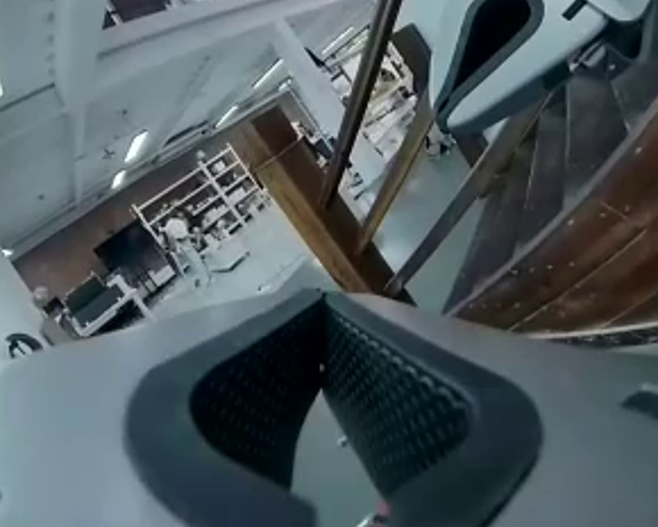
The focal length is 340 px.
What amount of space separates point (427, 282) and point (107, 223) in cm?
584.2

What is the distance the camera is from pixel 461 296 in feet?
4.779

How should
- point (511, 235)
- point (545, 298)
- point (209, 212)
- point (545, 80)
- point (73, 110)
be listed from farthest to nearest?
point (209, 212)
point (73, 110)
point (511, 235)
point (545, 298)
point (545, 80)

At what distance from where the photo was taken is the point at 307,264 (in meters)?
3.600

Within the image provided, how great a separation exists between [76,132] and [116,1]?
1.499m

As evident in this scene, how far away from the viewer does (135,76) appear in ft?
8.244

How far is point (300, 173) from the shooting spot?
116.2 cm

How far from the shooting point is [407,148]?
852 millimetres

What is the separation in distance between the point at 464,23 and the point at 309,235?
3.799ft

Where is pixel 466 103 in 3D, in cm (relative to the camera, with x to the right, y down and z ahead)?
(7.7, -8.2, 16.4)

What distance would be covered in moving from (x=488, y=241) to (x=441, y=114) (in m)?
1.510

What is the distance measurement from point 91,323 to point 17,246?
193.7cm

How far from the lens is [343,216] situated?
4.176ft

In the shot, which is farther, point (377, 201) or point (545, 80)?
point (377, 201)

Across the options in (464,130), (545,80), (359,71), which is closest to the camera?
(545,80)

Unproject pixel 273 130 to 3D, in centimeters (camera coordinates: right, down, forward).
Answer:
(-19.3, -44.1, 109.0)

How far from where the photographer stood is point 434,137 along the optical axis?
3.518m

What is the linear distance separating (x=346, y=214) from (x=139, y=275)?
18.884ft

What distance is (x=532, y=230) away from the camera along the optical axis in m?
1.060

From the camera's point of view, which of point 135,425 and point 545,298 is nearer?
point 135,425

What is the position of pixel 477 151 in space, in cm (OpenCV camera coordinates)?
(102.4, -70.5, 213.7)

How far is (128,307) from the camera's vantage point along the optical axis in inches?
232.45

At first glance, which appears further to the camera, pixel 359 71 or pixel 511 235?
pixel 511 235
